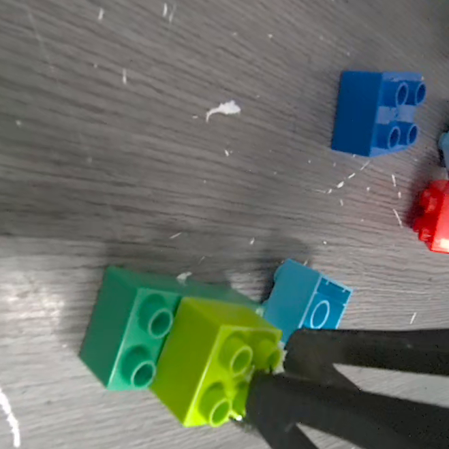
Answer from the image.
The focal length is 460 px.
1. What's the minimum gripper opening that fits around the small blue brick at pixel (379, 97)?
about 1.4 in
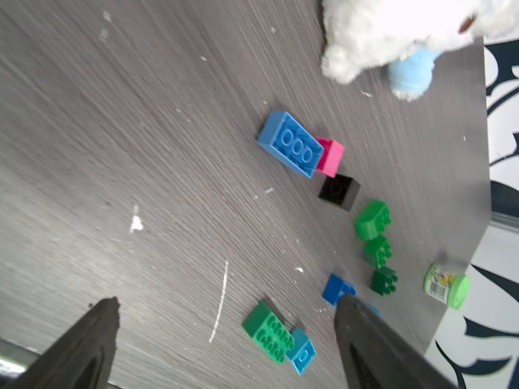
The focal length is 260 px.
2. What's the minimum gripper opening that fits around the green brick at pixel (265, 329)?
about 1.3 in
